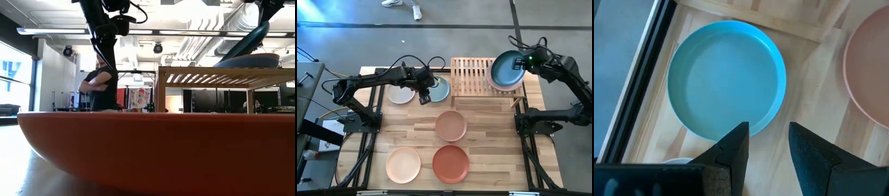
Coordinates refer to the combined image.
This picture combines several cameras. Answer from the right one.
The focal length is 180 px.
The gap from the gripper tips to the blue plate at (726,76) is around 19.5 cm.
